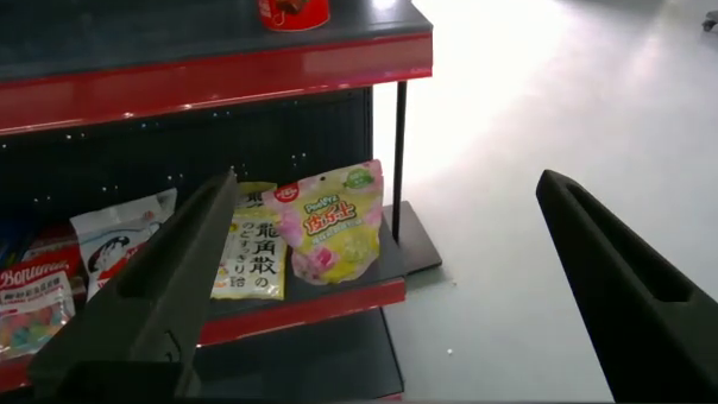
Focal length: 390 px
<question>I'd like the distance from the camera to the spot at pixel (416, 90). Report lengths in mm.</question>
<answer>2113 millimeters</answer>
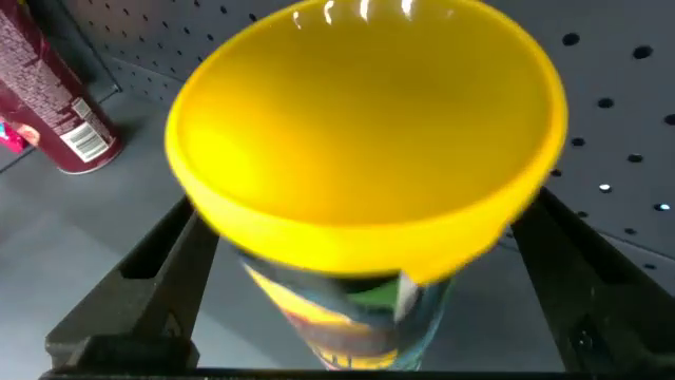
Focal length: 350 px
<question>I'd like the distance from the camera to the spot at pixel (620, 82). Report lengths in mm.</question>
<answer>154 millimeters</answer>
